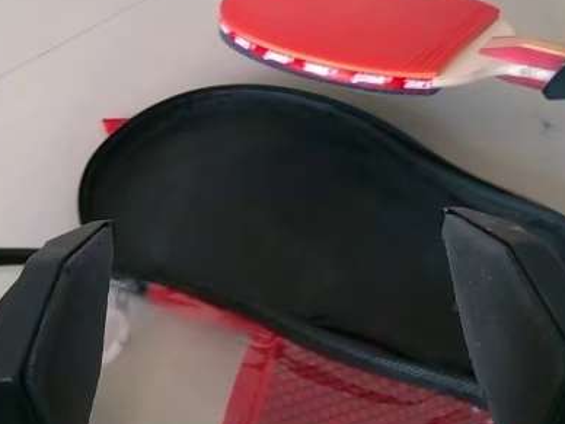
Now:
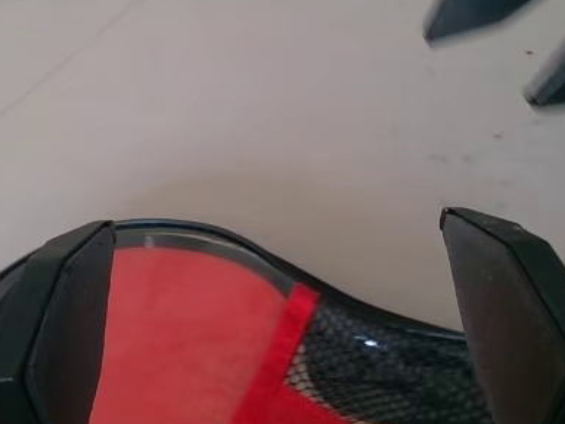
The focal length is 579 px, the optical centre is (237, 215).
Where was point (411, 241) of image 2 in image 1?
[500, 141]
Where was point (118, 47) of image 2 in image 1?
out of view
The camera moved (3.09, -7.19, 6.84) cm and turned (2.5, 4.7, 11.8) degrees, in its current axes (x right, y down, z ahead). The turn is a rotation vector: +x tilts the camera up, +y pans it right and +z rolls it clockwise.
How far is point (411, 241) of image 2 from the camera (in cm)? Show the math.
Match in image 1: (500, 141)
Lens distortion: small
Corrected for the turn = (500, 141) rotated by (-2.5, -4.7, -11.8) degrees = (426, 123)
Disparity in y = 123 - 241 = -118 px
Pixels from centre = 123 - 215 = -92 px
Depth = (focal length * move down - pixels from centre * move ahead) / disparity = (579 * (-7.19) - (-92) * 6.84) / (-118) = (-4163.01 - (-629.28)) / (-118) = -3533.73 / (-118) = 29.9 cm
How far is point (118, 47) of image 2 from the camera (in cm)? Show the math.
Match in image 1: out of view, so can't triangulate
Estimated depth: about 52.9 cm
